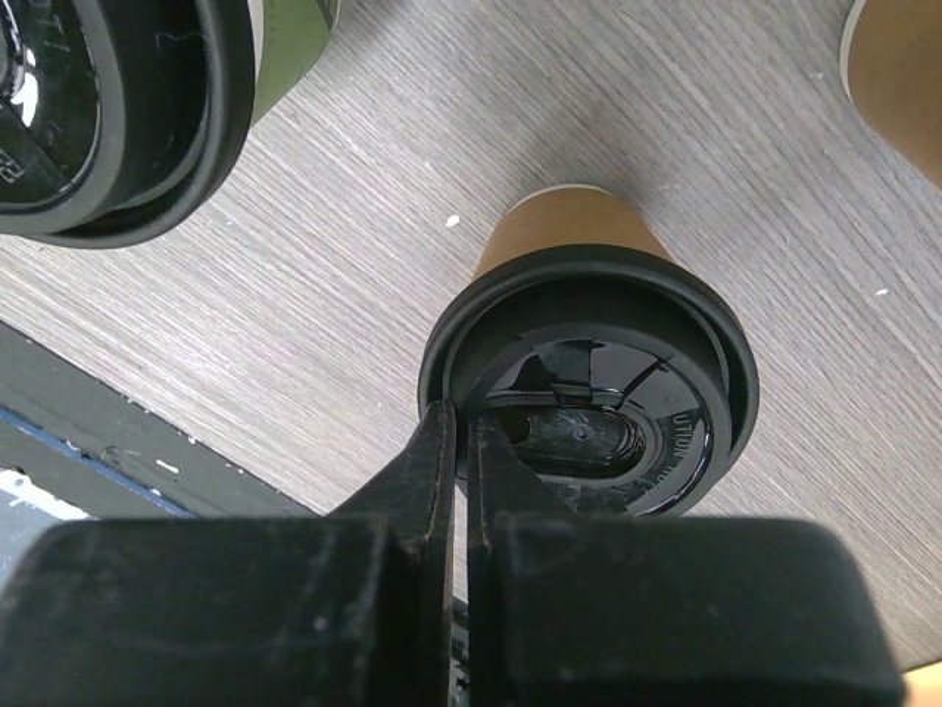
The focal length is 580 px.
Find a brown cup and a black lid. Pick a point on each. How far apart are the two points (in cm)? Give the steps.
Brown cup: at (891, 47), depth: about 14.8 cm
Black lid: at (620, 383), depth: about 13.6 cm
Difference in the image plane: about 11.3 cm
Depth difference = 14.8 - 13.6 = 1.2 cm
Total distance = sqrt(difference in the image plane^2 + depth difference^2) = sqrt(11.3^2 + 1.2^2) = 11.4 cm
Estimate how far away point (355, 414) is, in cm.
29.0
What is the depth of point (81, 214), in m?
0.098
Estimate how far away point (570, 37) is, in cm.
18.7
